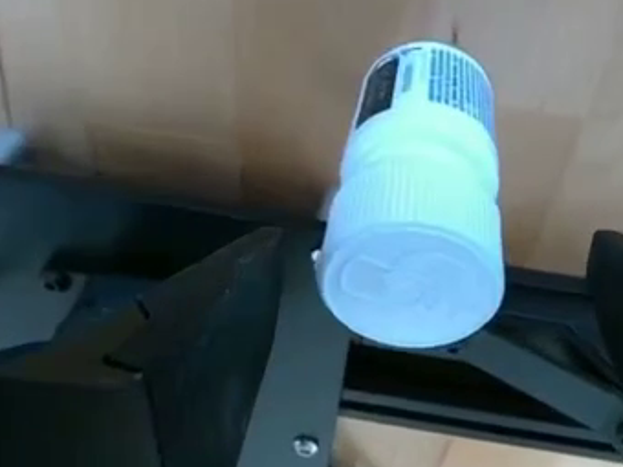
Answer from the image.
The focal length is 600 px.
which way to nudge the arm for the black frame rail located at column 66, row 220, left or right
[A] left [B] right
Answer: A
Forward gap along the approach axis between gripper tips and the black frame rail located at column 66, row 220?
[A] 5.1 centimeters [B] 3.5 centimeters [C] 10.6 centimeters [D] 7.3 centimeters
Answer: B
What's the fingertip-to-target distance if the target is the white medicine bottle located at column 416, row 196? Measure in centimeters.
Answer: 2.1 centimeters
